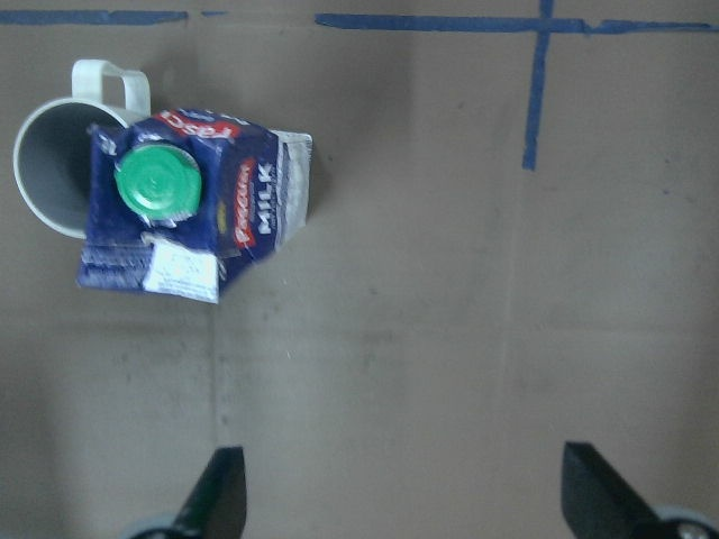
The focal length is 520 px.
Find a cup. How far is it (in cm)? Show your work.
Position in the image: (51, 154)
Edge pixels: (36, 213), (114, 65)
Span in pixels = √((114 − 36)² + (213 − 65)²) = 167 px
Actual span ≈ 10.5 cm
Depth = focal length × actual span ÷ span in pixels = 520 × 10.5 ÷ 167 = 32.7 cm
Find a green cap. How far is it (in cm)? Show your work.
Position in the image: (158, 179)
Edge pixels: (117, 181), (200, 181)
Span in pixels = 200 − 117 = 83 px
Actual span ≈ 3.1 cm
Depth = focal length × actual span ÷ span in pixels = 520 × 3.1 ÷ 83 = 19.4 cm
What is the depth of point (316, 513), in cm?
47.7
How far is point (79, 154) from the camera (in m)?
0.367
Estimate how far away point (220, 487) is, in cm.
12.4
